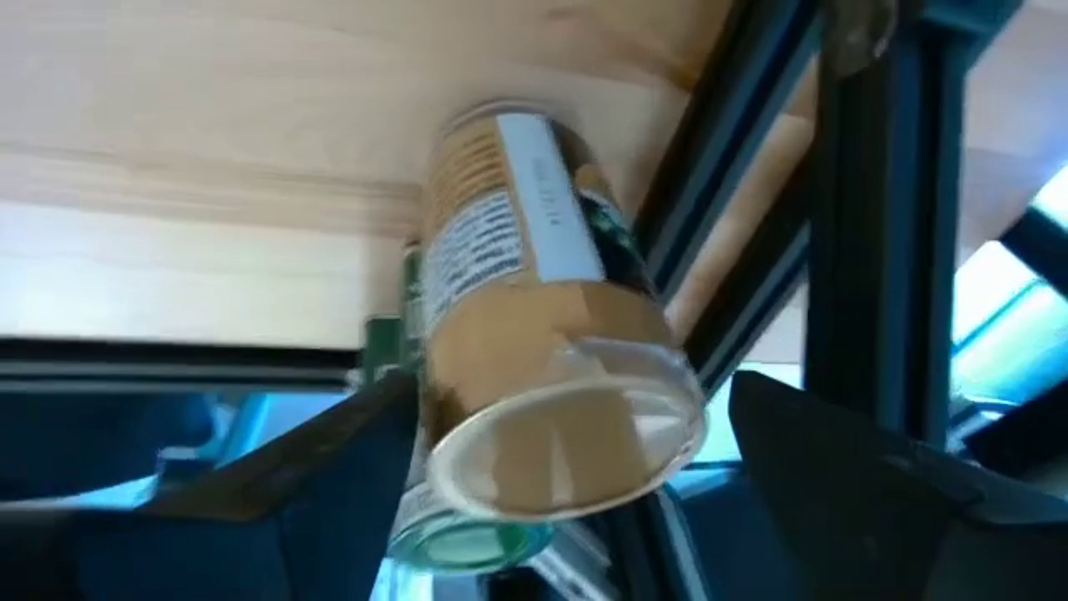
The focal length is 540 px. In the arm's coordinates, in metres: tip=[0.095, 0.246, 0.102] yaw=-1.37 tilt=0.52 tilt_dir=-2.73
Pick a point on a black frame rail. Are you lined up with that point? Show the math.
Black frame rail: pixel (868, 199)
Going straight down, the gripper lands at: (584, 387)
Error right in the image ≈ 0.063 m
Error up in the image ≈ 0.024 m
Image right, in the arm's axes = (cos(yaw), sin(yaw)) = (cos(-1.37), sin(-1.37)) = (0.199, -0.980)
Image up, in the arm's axes = (-sin(yaw), cos(yaw)) = (0.980, 0.199)
Move = error right · image right + error up · image up = 0.063 · (0.199, -0.980) + 0.024 · (0.980, 0.199) = (0.036, -0.057) m
Goal = tip + move = (0.095, 0.246) + (0.036, -0.057) = (0.131, 0.189) m
Length of the move = √(0.036² + (-0.057)²) = 0.067 m
Lined up (within 0.02 m)? 0.067 ≥ 0.02, so no
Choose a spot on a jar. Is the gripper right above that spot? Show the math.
Jar: pixel (543, 318)
Going straight down, the gripper lands at: (584, 387)
Error right in the image ≈ -0.007 m
Error up in the image ≈ 0.011 m
Image right, in the arm's axes = (cos(yaw), sin(yaw)) = (cos(-1.37), sin(-1.37)) = (0.199, -0.980)
Image up, in the arm's axes = (-sin(yaw), cos(yaw)) = (0.980, 0.199)
Move = error right · image right + error up · image up = -0.007 · (0.199, -0.980) + 0.011 · (0.980, 0.199) = (0.009, 0.009) m
Goal = tip + move = (0.095, 0.246) + (0.009, 0.009) = (0.104, 0.255) m
Length of the move = √(0.009² + 0.009²) = 0.013 m
Lined up (within 0.02 m)? 0.013 < 0.02, so yes
